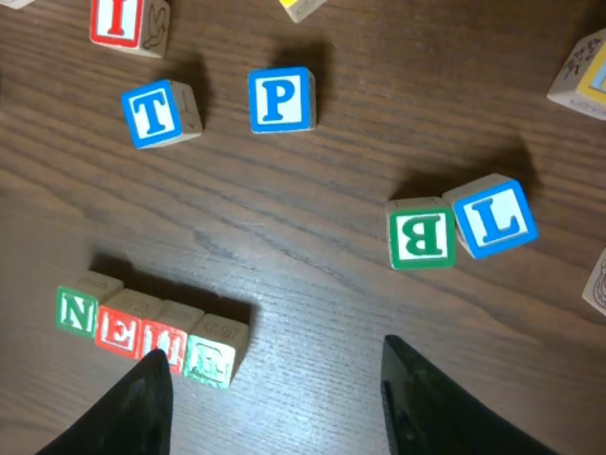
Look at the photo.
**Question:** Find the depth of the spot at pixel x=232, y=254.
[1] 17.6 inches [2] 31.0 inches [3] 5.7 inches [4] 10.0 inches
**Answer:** [4]

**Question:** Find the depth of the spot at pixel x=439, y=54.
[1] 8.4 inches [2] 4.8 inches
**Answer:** [1]

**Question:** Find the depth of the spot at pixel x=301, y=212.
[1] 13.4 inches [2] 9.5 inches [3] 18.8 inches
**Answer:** [2]

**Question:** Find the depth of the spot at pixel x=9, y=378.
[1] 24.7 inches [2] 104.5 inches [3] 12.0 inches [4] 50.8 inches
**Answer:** [3]

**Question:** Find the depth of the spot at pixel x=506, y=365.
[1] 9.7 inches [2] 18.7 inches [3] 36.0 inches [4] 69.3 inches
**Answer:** [1]

